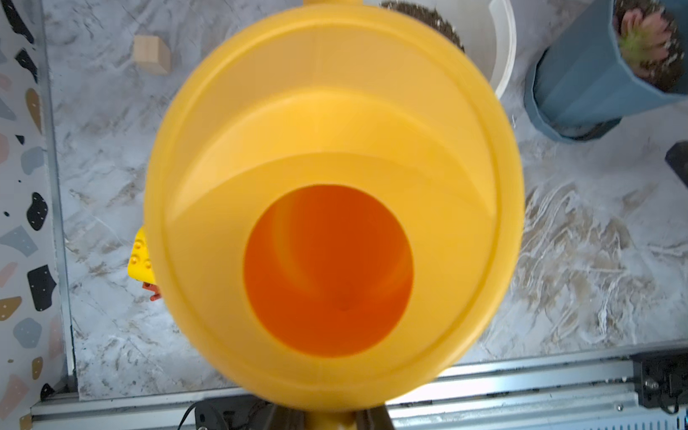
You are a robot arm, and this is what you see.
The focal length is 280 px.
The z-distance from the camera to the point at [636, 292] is 41.3 cm.
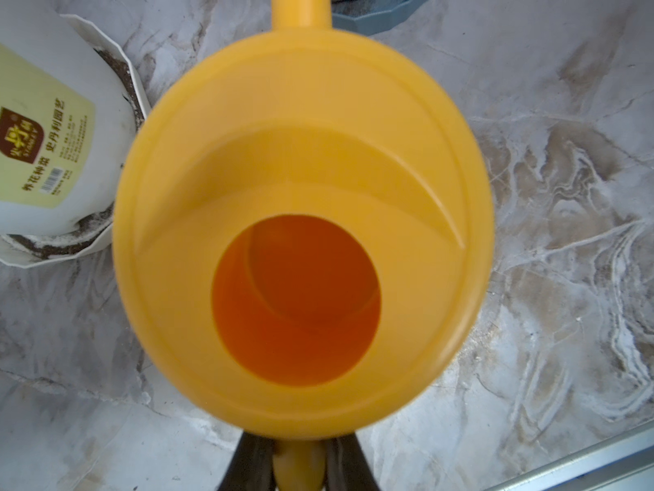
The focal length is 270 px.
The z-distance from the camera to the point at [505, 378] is 17.6 cm.
